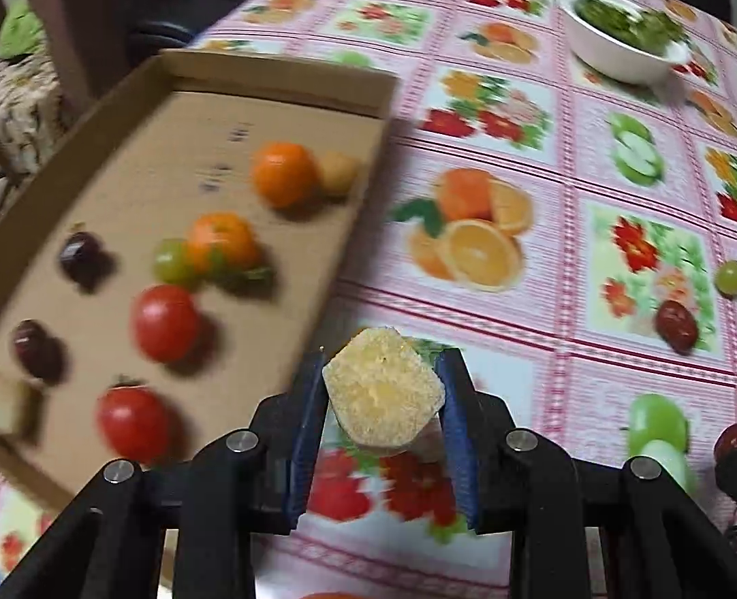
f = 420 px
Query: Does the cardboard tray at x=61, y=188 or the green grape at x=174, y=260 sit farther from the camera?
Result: The cardboard tray is deeper.
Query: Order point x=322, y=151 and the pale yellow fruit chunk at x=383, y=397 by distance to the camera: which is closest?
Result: The pale yellow fruit chunk at x=383, y=397 is closer.
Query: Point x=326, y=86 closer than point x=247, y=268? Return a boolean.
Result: False
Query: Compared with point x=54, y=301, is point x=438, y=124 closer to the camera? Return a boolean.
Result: False
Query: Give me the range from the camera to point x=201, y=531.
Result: It's about 58 mm away.
